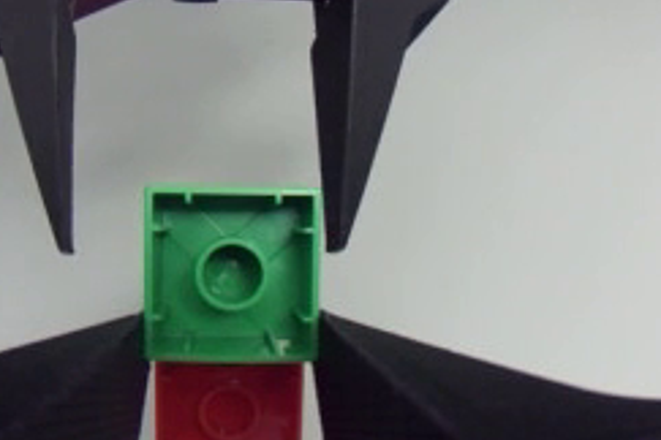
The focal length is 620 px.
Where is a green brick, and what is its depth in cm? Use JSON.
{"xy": [229, 237], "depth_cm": 10.8}
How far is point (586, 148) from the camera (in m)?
0.38
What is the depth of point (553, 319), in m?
0.30
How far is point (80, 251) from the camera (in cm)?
42.2
